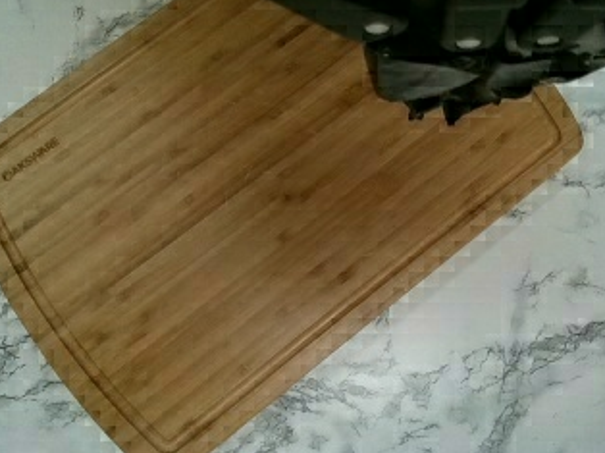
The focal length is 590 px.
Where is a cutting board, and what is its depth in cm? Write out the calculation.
Position in the image: (251, 216)
Endpoints: (139, 25), (375, 317)
Size in pixels = √((375 − 139)² + (317 − 25)²) = 375 px
Real size ≈ 29.4 cm
Distance from the camera = focal length × real size / size in pixels = 590 × 29.4 / 375 = 46.3 cm
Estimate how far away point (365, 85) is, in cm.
45.9
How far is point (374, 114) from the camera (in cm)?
45.4
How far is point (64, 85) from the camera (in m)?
0.468
